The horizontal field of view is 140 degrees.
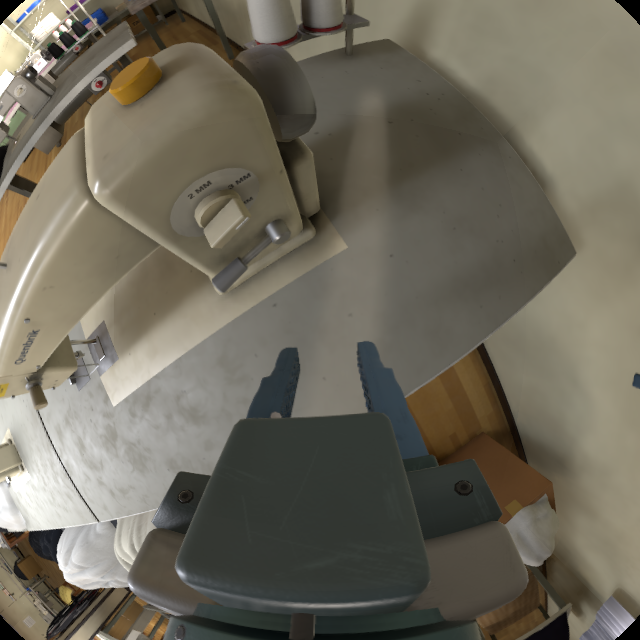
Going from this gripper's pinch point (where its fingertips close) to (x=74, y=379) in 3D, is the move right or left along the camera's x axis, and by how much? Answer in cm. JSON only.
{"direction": "left", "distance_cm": 44.7}

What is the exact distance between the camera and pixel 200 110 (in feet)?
0.264

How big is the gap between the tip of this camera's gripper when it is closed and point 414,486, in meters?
0.119

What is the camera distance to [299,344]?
0.300 metres

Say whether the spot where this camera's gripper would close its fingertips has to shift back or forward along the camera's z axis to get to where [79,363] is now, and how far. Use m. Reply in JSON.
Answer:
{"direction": "forward", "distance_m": 0.153}

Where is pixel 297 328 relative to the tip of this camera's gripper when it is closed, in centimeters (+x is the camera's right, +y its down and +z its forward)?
(-3.1, -1.4, 13.4)

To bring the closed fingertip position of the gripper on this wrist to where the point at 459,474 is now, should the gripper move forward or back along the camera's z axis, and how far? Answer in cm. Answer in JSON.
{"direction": "back", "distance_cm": 11.7}

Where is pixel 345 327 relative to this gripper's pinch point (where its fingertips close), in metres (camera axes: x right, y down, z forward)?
(0.024, -0.015, 0.131)

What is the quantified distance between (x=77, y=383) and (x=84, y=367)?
0.148 feet

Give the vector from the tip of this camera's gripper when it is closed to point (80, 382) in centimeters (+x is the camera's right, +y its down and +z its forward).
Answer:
(-43.1, 8.8, 15.2)

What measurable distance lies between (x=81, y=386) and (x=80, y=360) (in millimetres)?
48

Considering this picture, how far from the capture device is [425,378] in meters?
0.291

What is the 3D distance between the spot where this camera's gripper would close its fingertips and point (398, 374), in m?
0.159

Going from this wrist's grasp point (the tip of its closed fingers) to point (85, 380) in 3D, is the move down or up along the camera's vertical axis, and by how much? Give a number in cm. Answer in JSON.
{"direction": "down", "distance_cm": 8.2}

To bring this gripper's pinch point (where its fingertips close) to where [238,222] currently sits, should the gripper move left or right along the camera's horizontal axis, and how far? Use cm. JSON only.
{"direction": "left", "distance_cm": 5.3}

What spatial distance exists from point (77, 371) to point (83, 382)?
25 millimetres

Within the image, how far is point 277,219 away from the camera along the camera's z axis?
220mm

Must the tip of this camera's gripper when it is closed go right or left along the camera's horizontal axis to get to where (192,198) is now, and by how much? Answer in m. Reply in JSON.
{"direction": "left", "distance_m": 0.079}

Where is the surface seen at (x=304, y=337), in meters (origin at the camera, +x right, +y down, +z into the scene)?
(-0.018, 0.020, 0.300)

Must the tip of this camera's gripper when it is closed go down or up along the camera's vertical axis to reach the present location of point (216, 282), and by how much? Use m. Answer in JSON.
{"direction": "up", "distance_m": 0.057}
